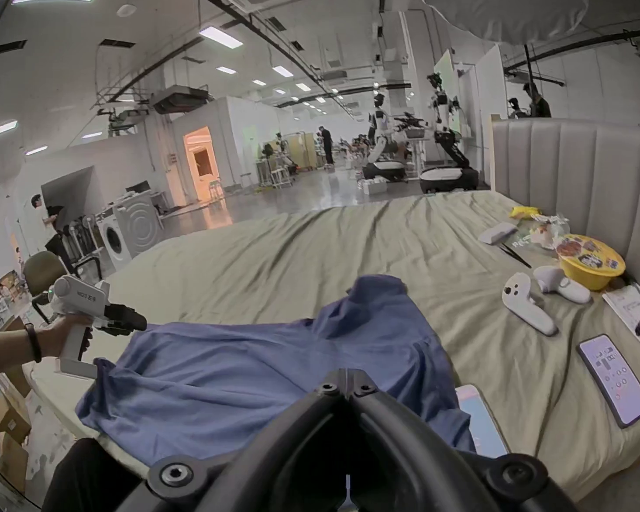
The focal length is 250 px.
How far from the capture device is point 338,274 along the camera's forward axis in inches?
22.89

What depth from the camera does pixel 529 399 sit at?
0.195m

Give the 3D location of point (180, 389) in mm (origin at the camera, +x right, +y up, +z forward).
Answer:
(-235, -213, 331)

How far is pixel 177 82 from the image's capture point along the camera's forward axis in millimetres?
5443

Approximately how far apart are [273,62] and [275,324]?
828.9cm

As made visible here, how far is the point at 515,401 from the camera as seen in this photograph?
0.663ft

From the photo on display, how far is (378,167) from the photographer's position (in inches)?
150.45

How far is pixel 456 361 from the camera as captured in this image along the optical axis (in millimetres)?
290

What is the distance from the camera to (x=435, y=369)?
273mm

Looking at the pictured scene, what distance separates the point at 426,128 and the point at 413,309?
2684 mm

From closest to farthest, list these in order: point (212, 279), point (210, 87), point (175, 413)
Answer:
point (175, 413), point (212, 279), point (210, 87)

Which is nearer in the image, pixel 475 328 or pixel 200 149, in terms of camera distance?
pixel 475 328

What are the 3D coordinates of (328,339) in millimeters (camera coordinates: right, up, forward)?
(12, -136, 389)

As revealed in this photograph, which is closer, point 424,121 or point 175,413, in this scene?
point 175,413

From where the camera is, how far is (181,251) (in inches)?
41.67

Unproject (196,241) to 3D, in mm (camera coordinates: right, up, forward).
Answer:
(-619, 77, 1148)

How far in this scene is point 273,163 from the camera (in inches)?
249.18

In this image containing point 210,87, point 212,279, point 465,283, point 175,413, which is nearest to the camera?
point 175,413

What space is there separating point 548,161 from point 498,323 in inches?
25.04

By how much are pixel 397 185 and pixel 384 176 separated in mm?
277

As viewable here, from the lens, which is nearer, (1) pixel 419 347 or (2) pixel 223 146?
(1) pixel 419 347

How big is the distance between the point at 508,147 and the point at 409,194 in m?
2.388

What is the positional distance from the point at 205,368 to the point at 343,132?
781.4 cm
